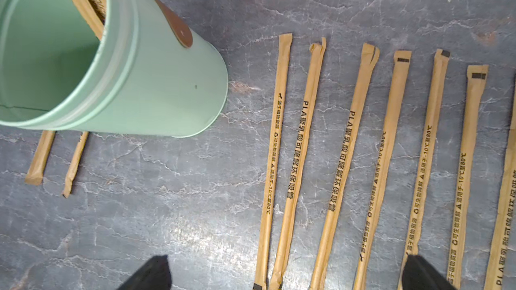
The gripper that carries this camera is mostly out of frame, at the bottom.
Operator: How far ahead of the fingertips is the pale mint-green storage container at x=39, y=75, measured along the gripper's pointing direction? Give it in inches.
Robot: 4.4 in
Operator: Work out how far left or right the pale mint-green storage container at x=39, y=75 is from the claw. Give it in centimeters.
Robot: 16.6 cm to the left
